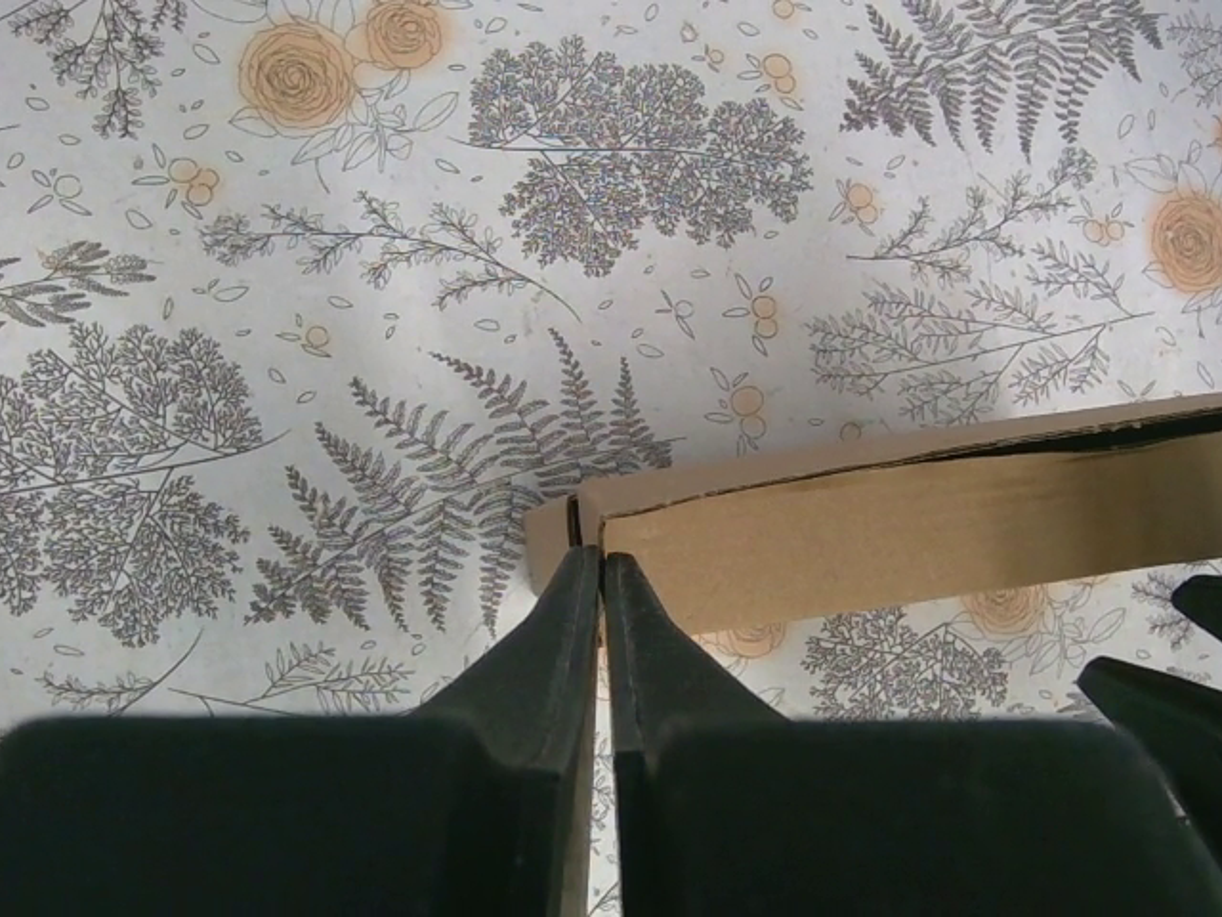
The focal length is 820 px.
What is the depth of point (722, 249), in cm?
31.1
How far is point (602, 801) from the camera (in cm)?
8.2
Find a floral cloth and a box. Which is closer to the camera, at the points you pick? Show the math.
Floral cloth: pixel (291, 272), depth ~ 28.4 cm
Box: pixel (1005, 505), depth ~ 18.0 cm
Depths: 18.0 < 28.4
Closer to the camera: box
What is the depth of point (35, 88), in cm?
27.2
